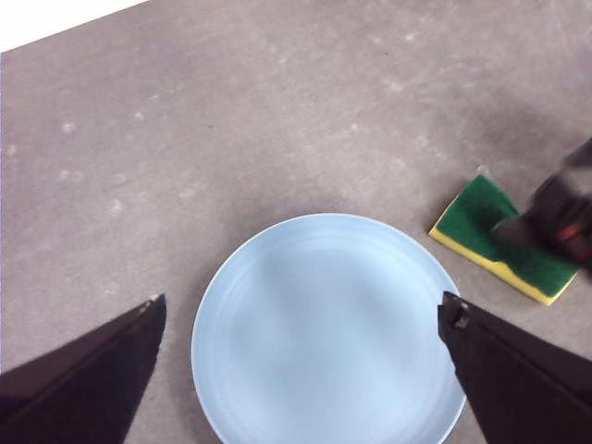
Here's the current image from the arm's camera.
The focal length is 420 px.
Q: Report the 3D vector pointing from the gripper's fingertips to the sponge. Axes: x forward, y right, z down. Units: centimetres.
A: [19.6, 18.6, 1.4]
